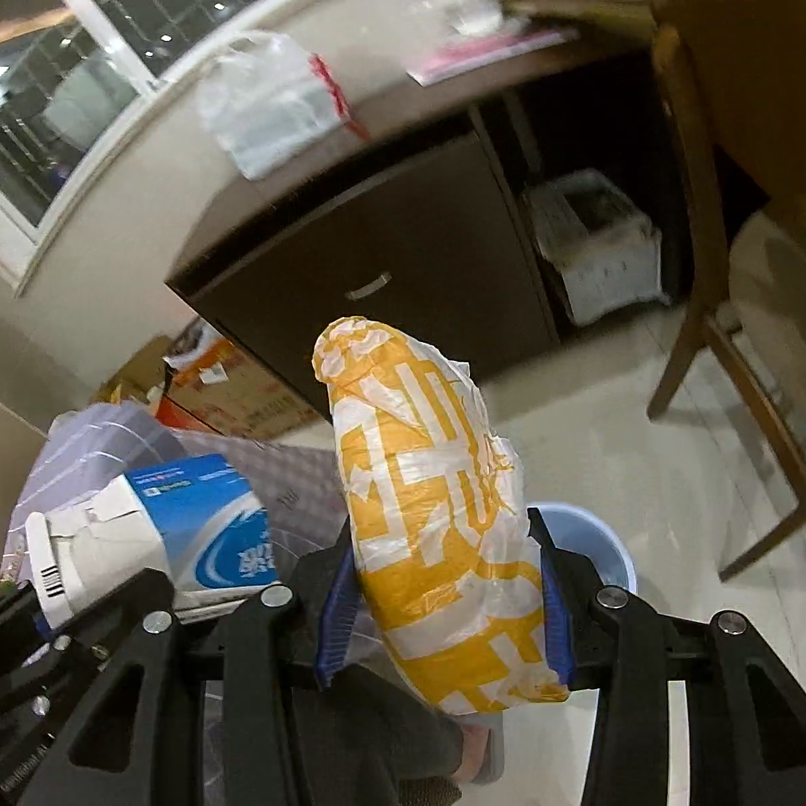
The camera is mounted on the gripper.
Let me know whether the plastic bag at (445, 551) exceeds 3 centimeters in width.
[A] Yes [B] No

A

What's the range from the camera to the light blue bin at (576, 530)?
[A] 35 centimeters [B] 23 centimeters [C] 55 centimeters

C

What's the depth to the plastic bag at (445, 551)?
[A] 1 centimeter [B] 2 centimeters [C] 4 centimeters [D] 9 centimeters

D

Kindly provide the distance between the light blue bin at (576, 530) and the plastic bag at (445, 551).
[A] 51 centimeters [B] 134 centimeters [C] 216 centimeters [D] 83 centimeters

A

